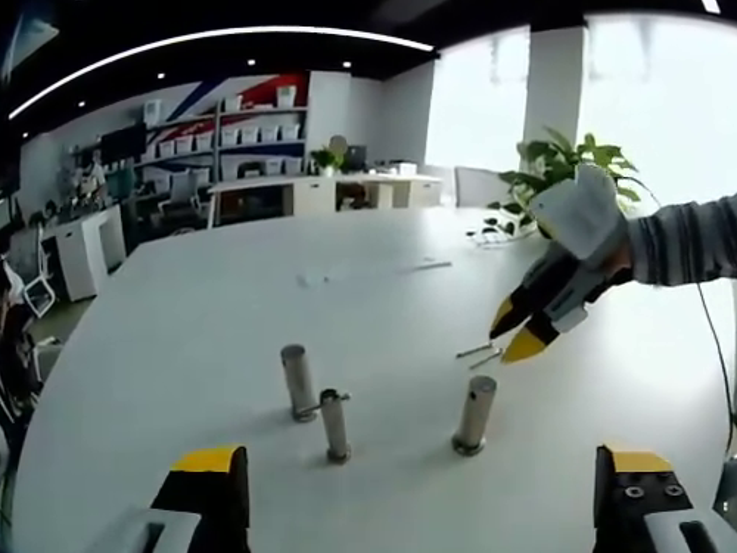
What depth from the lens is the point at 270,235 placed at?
80.7cm

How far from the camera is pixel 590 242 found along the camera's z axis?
203 mm

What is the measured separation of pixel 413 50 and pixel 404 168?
234.5 cm

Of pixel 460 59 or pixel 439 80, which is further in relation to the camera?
pixel 439 80

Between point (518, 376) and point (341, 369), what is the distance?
7.27 inches

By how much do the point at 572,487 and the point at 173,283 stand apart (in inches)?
25.71

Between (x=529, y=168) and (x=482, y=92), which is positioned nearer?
(x=529, y=168)

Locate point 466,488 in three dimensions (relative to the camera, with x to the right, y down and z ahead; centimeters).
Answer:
(6.4, 14.6, 17.2)

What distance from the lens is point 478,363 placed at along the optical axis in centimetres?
31.1

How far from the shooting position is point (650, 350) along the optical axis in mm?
312

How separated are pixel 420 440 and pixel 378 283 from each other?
31.4 cm

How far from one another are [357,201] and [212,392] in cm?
380.7

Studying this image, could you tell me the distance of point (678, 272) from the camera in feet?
0.539

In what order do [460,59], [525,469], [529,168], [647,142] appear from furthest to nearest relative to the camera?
[460,59] > [647,142] > [529,168] > [525,469]

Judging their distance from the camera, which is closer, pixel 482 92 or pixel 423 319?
pixel 423 319

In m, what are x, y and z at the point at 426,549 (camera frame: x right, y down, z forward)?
(0.029, 0.162, 0.131)

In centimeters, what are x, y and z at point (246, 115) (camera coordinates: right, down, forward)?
(-205.6, -265.2, 436.9)

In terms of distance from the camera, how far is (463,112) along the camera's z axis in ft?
11.563

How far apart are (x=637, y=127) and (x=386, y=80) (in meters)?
4.617

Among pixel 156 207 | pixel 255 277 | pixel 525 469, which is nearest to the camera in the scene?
pixel 525 469

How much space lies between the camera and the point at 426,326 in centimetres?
38.2

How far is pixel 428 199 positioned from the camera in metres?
3.346

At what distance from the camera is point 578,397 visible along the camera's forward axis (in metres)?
0.247
